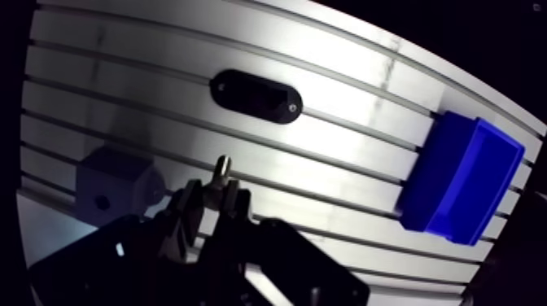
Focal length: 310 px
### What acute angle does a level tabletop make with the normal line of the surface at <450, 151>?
0°

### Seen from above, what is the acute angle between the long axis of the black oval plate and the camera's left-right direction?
18°

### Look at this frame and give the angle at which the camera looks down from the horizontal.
72°

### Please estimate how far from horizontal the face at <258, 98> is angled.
9°

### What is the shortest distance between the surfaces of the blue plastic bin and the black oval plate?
17 centimetres

